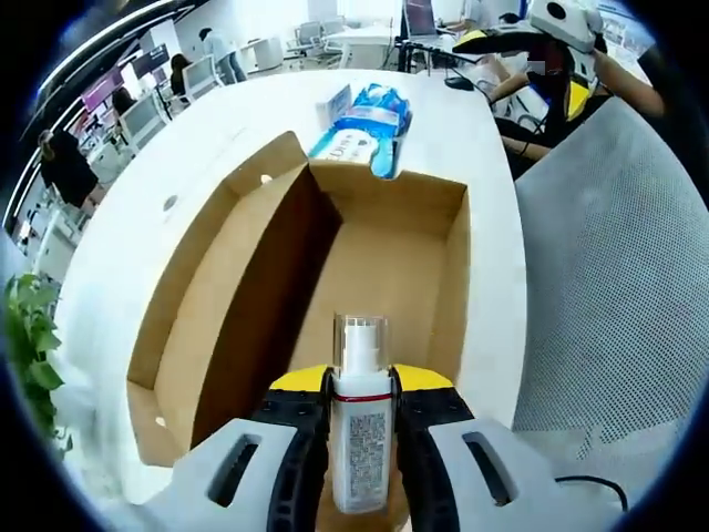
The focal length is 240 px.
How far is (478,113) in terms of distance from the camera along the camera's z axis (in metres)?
0.437

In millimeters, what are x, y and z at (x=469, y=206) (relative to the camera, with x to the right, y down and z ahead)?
(87, -47, 175)

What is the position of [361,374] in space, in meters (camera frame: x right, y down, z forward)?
(0.000, 0.051, 0.101)

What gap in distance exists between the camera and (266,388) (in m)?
0.191

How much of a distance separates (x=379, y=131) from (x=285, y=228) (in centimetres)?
23.8

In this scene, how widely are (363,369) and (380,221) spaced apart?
190 millimetres

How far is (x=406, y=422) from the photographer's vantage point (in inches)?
2.53

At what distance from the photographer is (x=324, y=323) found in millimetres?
226

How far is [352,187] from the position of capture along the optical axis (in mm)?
223

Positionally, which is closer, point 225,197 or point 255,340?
point 255,340

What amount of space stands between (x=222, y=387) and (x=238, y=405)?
0.032 meters

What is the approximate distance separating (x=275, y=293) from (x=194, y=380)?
0.106 metres

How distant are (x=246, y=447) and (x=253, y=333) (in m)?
0.136

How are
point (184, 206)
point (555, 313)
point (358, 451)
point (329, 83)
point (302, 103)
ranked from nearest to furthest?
point (358, 451) → point (555, 313) → point (184, 206) → point (302, 103) → point (329, 83)

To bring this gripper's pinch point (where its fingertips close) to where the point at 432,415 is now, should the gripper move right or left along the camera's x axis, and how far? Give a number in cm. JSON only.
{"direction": "right", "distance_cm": 2.6}

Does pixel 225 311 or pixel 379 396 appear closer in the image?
pixel 379 396

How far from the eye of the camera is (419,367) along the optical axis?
0.668 ft

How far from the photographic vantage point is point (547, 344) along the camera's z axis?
200 mm

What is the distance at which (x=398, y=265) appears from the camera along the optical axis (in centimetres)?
25.4

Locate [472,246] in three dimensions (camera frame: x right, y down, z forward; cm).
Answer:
(13.4, -2.2, 26.4)

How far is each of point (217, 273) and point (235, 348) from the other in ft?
0.261

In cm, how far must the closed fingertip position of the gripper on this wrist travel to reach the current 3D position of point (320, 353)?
10.2

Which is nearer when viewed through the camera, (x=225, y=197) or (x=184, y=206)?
(x=225, y=197)

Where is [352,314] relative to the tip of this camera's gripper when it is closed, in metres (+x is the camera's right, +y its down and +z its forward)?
(-0.007, -0.001, 0.106)

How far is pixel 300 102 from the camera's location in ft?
1.546

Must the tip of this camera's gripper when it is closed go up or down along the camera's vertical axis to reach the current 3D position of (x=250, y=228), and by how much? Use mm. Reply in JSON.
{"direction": "up", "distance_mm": 82}

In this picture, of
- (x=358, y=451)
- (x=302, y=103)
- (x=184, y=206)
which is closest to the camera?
(x=358, y=451)
